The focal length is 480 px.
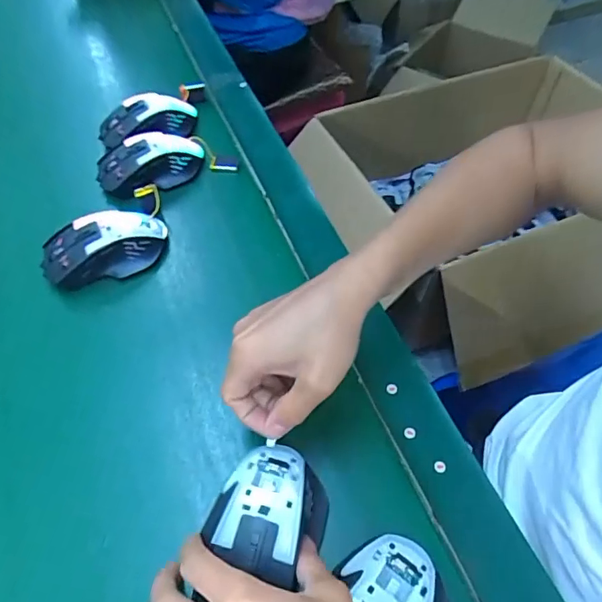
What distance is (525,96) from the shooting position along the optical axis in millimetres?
964

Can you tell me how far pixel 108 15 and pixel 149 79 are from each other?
0.21m

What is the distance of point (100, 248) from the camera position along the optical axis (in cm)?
44.6

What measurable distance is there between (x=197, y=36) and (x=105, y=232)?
1.364ft

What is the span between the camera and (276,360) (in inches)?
12.20

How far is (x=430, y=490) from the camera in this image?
1.159ft

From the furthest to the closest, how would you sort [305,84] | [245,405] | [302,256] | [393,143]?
1. [305,84]
2. [393,143]
3. [302,256]
4. [245,405]

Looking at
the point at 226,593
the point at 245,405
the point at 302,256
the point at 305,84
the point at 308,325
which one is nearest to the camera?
the point at 226,593

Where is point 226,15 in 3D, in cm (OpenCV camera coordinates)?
(-14.4, -54.9, 93.2)

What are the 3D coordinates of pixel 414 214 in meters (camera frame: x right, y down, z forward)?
(0.085, -0.065, 0.364)

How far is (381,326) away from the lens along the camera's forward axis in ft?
1.38

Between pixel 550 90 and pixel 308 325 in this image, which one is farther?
pixel 550 90

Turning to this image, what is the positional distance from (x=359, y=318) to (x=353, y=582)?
0.524ft

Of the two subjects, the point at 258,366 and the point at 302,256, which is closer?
the point at 258,366

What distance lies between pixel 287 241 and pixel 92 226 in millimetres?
189

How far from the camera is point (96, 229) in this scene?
17.91 inches

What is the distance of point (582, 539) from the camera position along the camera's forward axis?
32.9 cm

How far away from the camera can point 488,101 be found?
93.9 cm

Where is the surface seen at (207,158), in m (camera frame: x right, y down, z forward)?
(-0.108, -0.165, 0.561)

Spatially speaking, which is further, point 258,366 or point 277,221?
point 277,221

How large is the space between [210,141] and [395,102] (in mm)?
387

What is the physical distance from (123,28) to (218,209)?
1.453ft

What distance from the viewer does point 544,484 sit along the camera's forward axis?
369 mm
